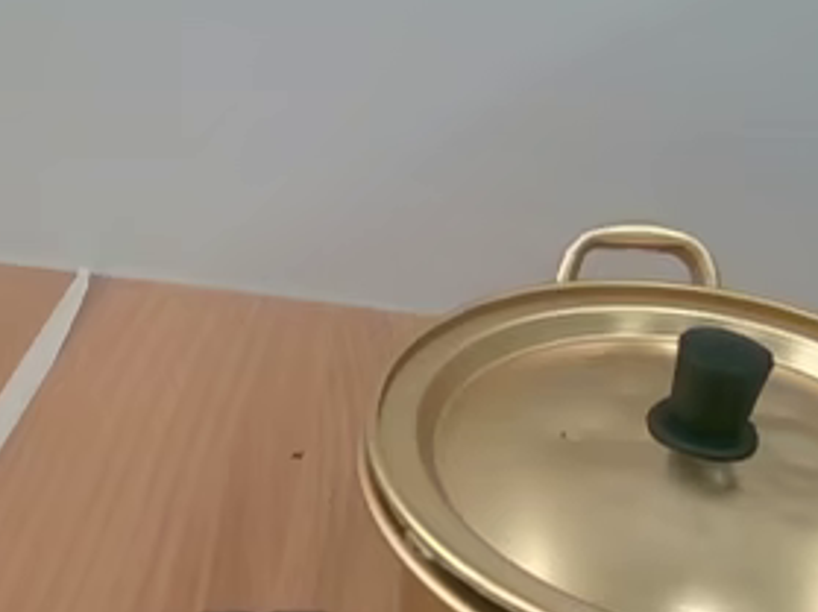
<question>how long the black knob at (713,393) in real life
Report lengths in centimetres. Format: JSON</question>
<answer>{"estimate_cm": 3.2}</answer>
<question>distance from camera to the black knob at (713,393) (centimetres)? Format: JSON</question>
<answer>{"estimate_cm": 27.1}</answer>
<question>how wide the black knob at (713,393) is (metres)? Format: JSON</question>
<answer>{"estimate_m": 0.021}</answer>
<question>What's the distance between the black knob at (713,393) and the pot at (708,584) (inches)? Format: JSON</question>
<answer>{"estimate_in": 2.0}</answer>
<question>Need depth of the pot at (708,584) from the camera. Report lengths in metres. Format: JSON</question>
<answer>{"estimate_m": 0.245}</answer>
